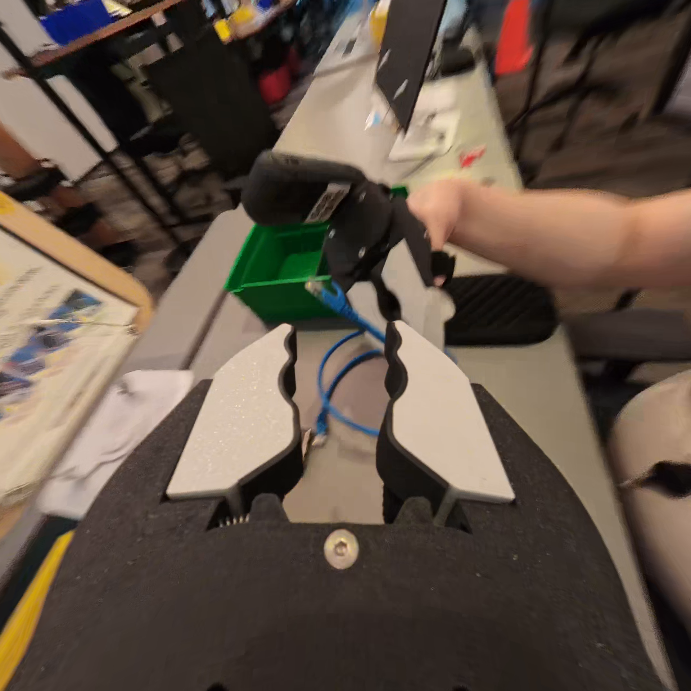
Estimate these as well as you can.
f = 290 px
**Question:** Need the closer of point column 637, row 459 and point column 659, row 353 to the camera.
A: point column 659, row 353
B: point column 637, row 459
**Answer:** B

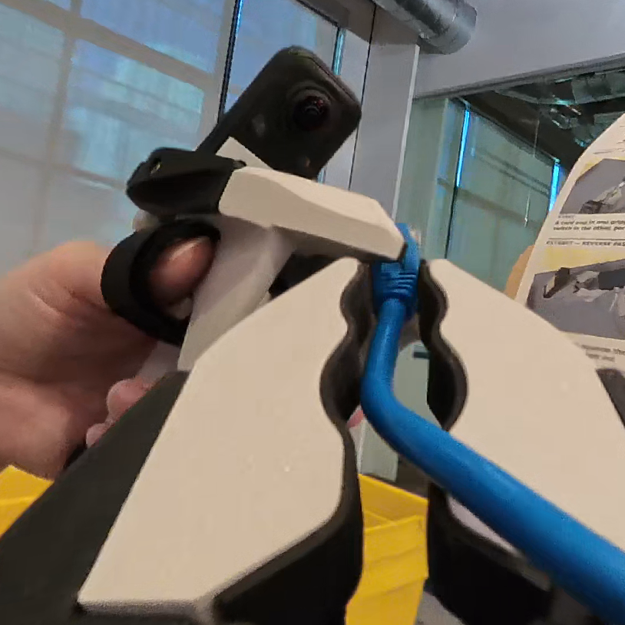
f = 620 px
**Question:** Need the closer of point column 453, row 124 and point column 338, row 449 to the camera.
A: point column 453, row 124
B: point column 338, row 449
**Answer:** B

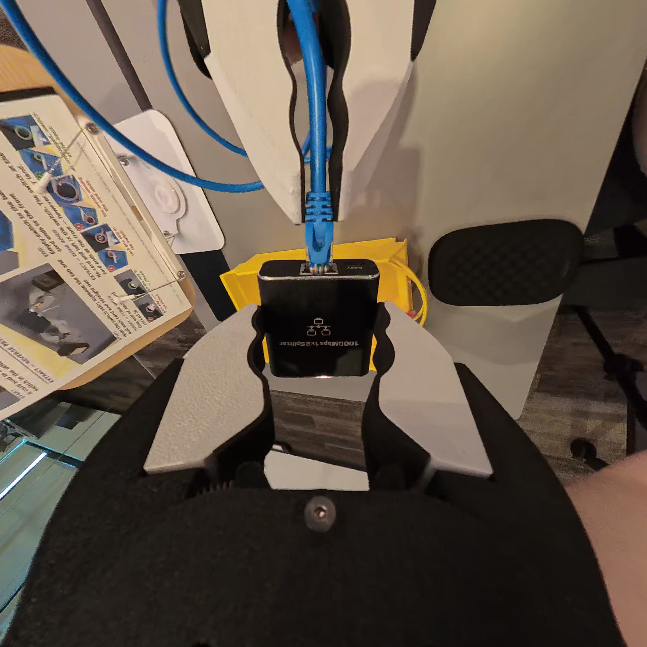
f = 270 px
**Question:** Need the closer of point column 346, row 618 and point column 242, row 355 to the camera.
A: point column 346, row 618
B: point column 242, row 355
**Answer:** A

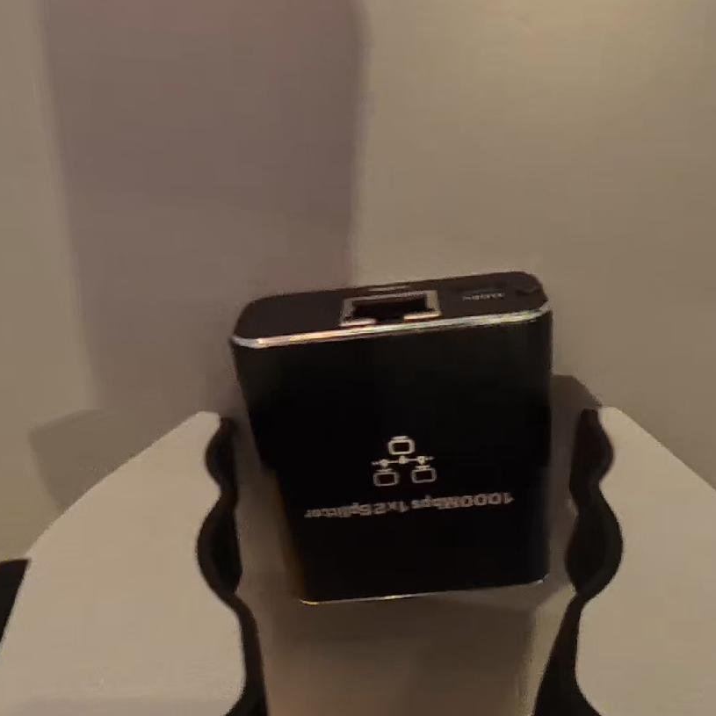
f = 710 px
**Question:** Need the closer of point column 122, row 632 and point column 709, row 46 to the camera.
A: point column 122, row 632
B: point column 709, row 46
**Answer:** A

